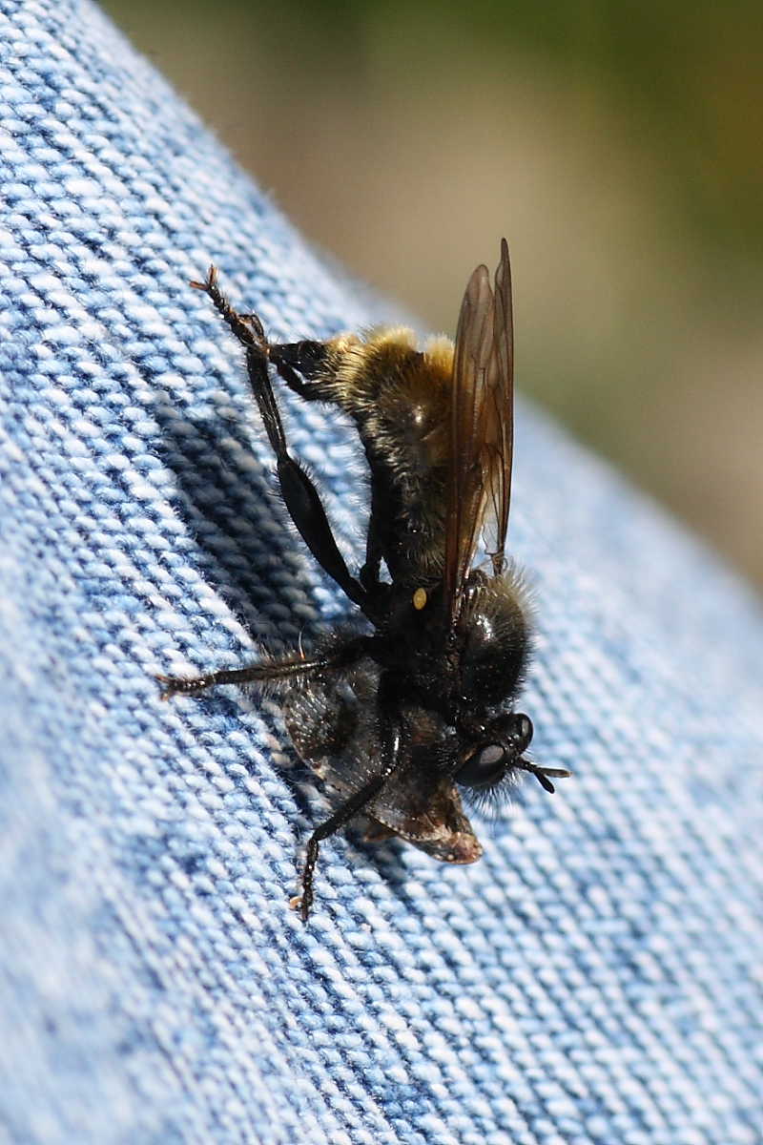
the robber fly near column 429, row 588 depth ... 3 inches
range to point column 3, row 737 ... 2 inches
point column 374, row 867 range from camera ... 3 inches
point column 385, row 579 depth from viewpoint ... 3 inches
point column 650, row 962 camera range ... 3 inches
